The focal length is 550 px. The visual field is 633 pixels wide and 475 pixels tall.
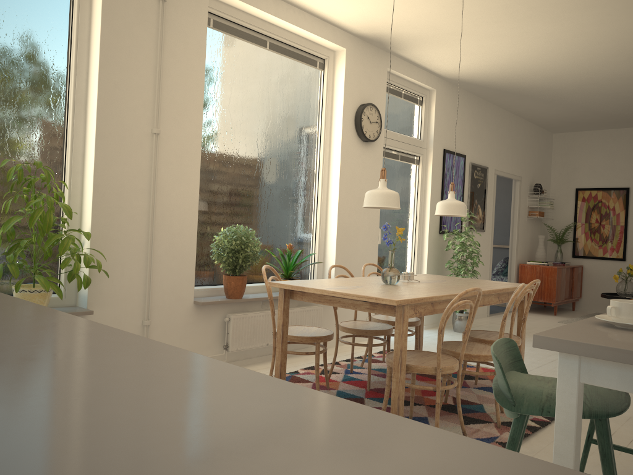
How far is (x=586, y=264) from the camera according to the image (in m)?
8.81

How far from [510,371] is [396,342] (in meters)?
0.98

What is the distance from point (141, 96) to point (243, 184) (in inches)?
45.3

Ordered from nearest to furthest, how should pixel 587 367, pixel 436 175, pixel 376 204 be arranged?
pixel 587 367 < pixel 376 204 < pixel 436 175

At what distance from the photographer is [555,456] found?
1254mm

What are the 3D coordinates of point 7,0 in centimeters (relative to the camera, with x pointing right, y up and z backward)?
(-173, 130, -306)

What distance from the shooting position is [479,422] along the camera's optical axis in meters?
3.14

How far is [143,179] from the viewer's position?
3.54 m

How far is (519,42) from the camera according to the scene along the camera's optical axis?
5.07 meters

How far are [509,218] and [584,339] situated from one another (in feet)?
29.4

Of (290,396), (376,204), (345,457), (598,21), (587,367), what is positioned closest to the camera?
(345,457)

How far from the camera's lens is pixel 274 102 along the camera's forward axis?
15.2 ft

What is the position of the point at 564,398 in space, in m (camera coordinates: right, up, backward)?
(0.56, -0.37, -1.24)

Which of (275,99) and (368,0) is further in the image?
(275,99)

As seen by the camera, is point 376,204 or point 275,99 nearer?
point 376,204

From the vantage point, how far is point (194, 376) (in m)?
0.50

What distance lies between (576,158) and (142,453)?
9762mm

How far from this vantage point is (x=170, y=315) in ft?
12.3

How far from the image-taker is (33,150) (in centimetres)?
320

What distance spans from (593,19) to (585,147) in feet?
16.1

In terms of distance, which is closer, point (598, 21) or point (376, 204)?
point (376, 204)

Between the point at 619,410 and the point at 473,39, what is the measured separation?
14.2 feet

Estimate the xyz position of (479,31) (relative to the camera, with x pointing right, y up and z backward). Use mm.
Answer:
(1437, 1784, -4837)
